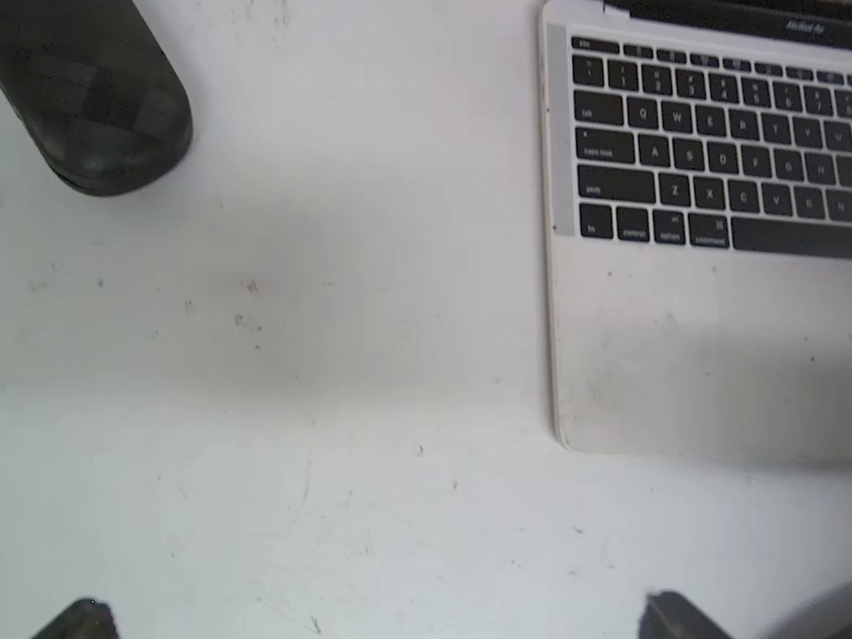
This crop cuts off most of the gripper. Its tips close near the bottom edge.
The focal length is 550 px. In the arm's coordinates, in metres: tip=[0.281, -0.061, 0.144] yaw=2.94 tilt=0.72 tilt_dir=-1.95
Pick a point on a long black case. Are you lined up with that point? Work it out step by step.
Long black case: pixel (41, 14)
Going straight down, the gripper lands at: (331, 522)
Error right in the image ~ -0.116 m
Error up in the image ~ 0.178 m
Image right, in the arm's axes = (cos(yaw), sin(yaw)) = (cos(2.94), sin(2.94)) = (-0.980, 0.200)
Image up, in the arm's axes = (-sin(yaw), cos(yaw)) = (-0.200, -0.980)
Move = error right * image right + error up * image up = -0.116 * (-0.980, 0.200) + 0.178 * (-0.200, -0.980) = (0.078, -0.198) m
Target = tip + move = (0.281, -0.061) + (0.078, -0.198) = (0.359, -0.259) m
Distance to move = sqrt(0.078**2 + (-0.198)**2) = 0.213 m
Lined up (within 0.02 m)? 0.213 >= 0.02, so no
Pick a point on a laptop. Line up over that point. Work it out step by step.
Laptop: pixel (796, 337)
Going straight down, the gripper lands at: (331, 522)
Error right in the image ~ 0.222 m
Error up in the image ~ 0.077 m
Image right, in the arm's axes = (cos(yaw), sin(yaw)) = (cos(2.94), sin(2.94)) = (-0.980, 0.200)
Image up, in the arm's axes = (-sin(yaw), cos(yaw)) = (-0.200, -0.980)
Move = error right * image right + error up * image up = 0.222 * (-0.980, 0.200) + 0.077 * (-0.200, -0.980) = (-0.233, -0.031) m
Target = tip + move = (0.281, -0.061) + (-0.233, -0.031) = (0.048, -0.092) m
Distance to move = sqrt((-0.233)**2 + (-0.031)**2) = 0.235 m
Already lined up (within 0.02 m)? 0.235 >= 0.02, so no
